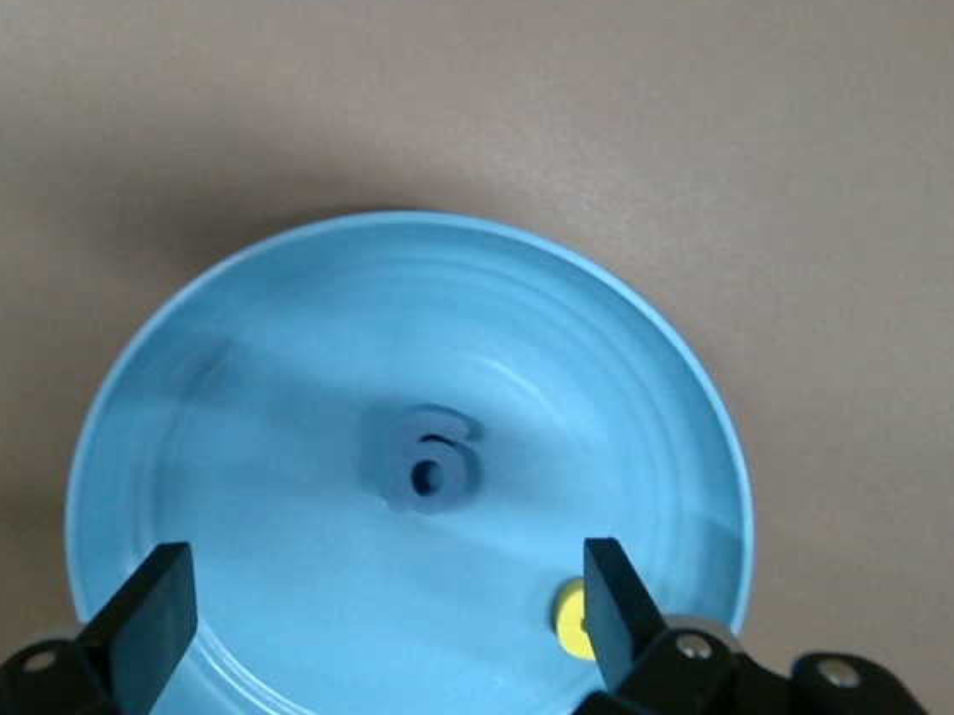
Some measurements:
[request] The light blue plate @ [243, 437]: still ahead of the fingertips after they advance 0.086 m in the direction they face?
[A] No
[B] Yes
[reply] [A] No
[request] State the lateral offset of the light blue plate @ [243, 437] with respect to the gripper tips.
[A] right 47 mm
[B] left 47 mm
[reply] [B] left 47 mm
